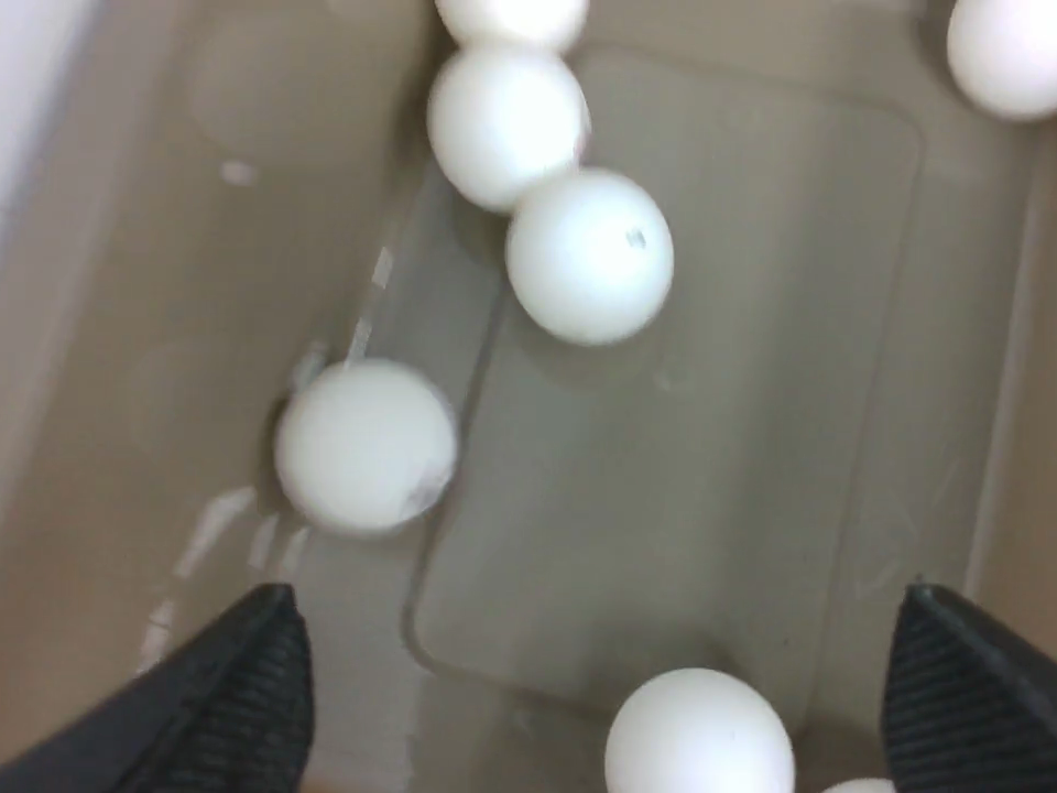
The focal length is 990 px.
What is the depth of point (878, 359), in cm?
25.8
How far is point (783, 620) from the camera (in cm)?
24.0
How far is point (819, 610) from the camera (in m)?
0.240
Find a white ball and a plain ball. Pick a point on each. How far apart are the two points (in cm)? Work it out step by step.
White ball: pixel (588, 232), depth: about 23.4 cm
Plain ball: pixel (696, 741), depth: about 19.8 cm
Gap across the image: about 11.0 cm
Depth gap = 23.4 - 19.8 = 3.6 cm
Distance = sqrt(gap across the image^2 + depth gap^2) = sqrt(11.0^2 + 3.6^2) = 11.6 cm
